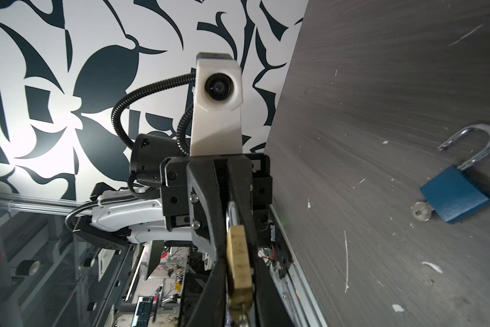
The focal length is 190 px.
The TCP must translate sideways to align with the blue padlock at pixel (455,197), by 7 inches right.
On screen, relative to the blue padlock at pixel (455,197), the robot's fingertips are lower.
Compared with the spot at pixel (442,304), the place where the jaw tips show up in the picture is higher.
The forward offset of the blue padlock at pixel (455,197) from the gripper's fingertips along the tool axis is 3 inches.
